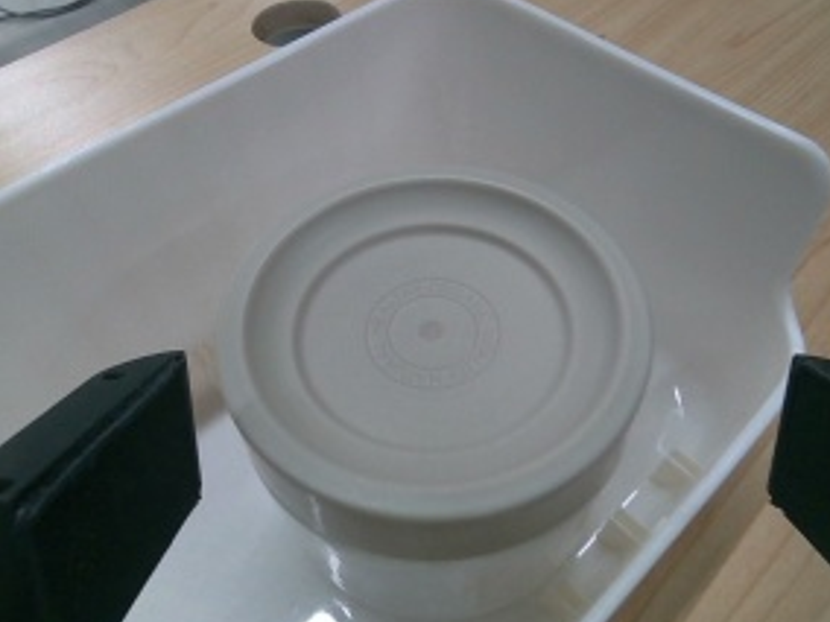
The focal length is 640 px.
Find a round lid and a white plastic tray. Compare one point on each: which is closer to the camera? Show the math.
Round lid: pixel (436, 319), depth ≈ 12.2 cm
White plastic tray: pixel (62, 281), depth ≈ 15.5 cm
Depths: 12.2 < 15.5
Closer: round lid
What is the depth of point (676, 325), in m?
0.194
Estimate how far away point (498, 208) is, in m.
0.133
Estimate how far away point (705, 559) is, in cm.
17.7
